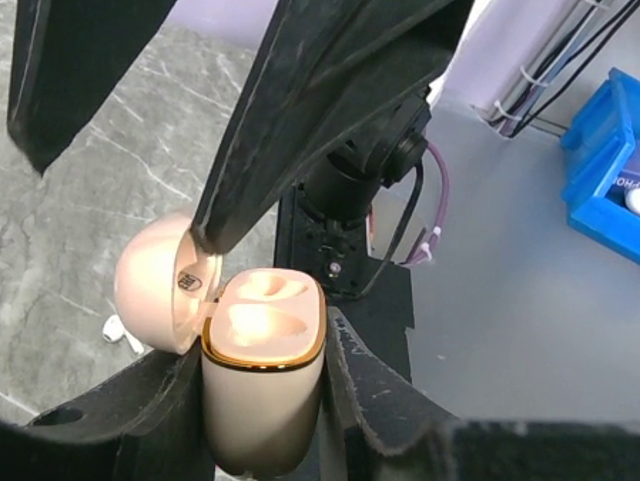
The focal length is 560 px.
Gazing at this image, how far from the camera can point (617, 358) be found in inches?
21.24

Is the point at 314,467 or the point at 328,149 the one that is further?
the point at 314,467

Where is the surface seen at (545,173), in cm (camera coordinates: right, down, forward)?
(28.6, -8.5, 72.2)

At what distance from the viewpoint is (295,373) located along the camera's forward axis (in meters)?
0.095

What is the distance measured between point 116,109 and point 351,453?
514mm

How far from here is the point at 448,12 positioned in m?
0.131

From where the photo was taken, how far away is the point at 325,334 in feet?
0.360

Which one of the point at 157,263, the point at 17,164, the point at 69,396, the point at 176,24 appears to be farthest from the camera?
the point at 176,24

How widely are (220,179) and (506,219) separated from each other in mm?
570

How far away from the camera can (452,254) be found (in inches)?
21.66

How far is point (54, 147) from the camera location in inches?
4.77

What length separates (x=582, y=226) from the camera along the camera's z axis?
65.0 cm

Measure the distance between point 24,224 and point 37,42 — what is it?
336mm

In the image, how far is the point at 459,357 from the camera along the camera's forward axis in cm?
46.7

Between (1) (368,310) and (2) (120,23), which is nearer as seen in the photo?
(2) (120,23)

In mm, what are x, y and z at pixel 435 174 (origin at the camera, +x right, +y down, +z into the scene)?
(129, -73, 632)

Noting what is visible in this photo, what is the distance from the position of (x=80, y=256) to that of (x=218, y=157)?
33.6 centimetres

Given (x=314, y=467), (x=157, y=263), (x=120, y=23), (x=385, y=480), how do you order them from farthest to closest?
(x=314, y=467) > (x=120, y=23) > (x=157, y=263) > (x=385, y=480)

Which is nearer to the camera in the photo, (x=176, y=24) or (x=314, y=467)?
(x=314, y=467)

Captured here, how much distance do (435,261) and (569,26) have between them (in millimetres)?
351

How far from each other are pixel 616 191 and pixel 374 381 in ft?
2.313

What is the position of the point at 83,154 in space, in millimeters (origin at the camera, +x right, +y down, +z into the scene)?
(-200, -72, 463)

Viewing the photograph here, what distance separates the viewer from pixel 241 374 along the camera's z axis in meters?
0.093
